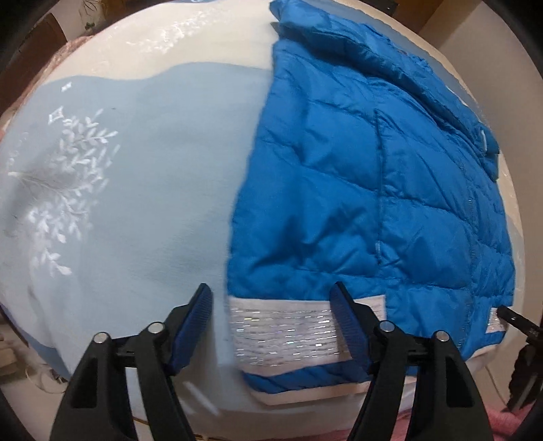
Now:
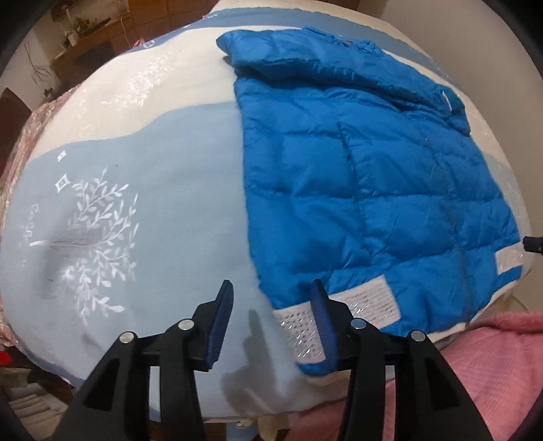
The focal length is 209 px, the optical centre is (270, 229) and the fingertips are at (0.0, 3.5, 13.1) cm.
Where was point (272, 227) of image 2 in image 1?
[269, 191]
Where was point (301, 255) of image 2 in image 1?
[291, 239]
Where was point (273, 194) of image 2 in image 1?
[286, 154]
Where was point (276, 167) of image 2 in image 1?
[299, 126]
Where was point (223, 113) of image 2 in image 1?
[247, 78]
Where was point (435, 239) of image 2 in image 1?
[455, 269]
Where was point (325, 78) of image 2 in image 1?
[371, 68]
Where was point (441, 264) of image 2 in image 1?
[451, 300]
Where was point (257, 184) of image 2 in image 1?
[273, 136]
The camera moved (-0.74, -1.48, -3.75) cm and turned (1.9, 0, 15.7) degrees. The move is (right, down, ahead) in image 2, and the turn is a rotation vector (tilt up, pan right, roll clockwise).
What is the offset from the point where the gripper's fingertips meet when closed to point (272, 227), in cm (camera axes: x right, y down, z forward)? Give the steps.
In image 1: (269, 191)
Lens distortion: small
Without the rotation = (269, 191) rotated by (-1.9, 0, -15.7) degrees = (260, 200)
Parallax in y = 200 - 227 = -27 px
Pixels from centre = 200 - 229 = -29 px
Depth = (focal length × move down - pixels from centre × move ahead) / parallax = (209 × (-1.48) - (-29) × (-3.75)) / (-27) = (-309.32 - 108.75) / (-27) = -418.07 / (-27) = 15.5 cm
Right of the camera = (x - centre x) × depth / focal length = (272 - 270) × 15.5 / 209 = 0.1 cm
Down from the camera = (y - centre y) × depth / focal length = (227 - 229) × 15.5 / 209 = -0.1 cm
Offset = (right, down, depth) - fingertips = (0.1, -0.1, 15.5) - (0.0, 3.5, 13.1) = (0.1, -3.6, 2.4) cm
Between the fingers? no
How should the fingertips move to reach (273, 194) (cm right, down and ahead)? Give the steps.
In image 1: (286, 154)
Lens distortion: small
Without the rotation = (286, 154) rotated by (-1.9, 0, -15.7) degrees = (266, 160)
Parallax in y = 160 - 194 = -34 px
Pixels from centre = 160 - 229 = -69 px
Depth = (focal length × move down - pixels from centre × move ahead) / parallax = (209 × (-1.48) - (-69) × (-3.75)) / (-34) = (-309.32 - 258.75) / (-34) = -568.07 / (-34) = 16.7 cm
Right of the camera = (x - centre x) × depth / focal length = (273 - 270) × 16.7 / 209 = 0.2 cm
Down from the camera = (y - centre y) × depth / focal length = (194 - 229) × 16.7 / 209 = -2.8 cm
Offset = (right, down, depth) - fingertips = (0.2, -2.8, 16.7) - (0.0, 3.5, 13.1) = (0.2, -6.3, 3.6) cm
Between the fingers? no
